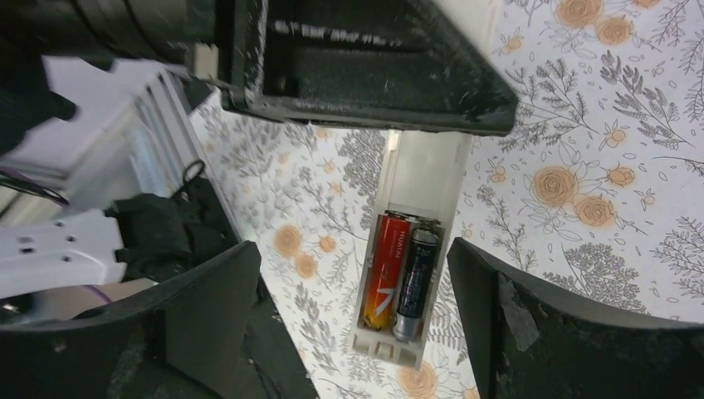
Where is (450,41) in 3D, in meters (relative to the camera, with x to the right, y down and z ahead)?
(0.029, -0.050, 0.110)

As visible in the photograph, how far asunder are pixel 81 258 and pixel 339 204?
0.258m

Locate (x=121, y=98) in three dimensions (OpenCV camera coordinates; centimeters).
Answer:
(-38.7, -17.4, 58.9)

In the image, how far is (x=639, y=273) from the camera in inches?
12.30

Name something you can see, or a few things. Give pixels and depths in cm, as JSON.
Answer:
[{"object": "remote control", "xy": [424, 170], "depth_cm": 12.6}]

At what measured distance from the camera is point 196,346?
92 mm

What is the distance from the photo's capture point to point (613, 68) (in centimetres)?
34.0

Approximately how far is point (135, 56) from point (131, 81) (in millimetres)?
526

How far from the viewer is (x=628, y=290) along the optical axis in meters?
0.314

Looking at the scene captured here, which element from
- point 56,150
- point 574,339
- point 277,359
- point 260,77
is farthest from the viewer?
point 56,150

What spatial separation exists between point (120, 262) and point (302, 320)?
0.202 m

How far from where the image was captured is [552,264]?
339mm

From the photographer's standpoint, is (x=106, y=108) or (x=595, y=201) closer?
(x=595, y=201)

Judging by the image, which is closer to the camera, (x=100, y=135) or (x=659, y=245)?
(x=659, y=245)

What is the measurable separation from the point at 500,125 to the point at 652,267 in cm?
30.2

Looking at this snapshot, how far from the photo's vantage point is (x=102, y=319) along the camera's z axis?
0.226 feet

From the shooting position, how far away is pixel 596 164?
0.336 metres

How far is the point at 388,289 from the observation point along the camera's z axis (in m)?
0.132
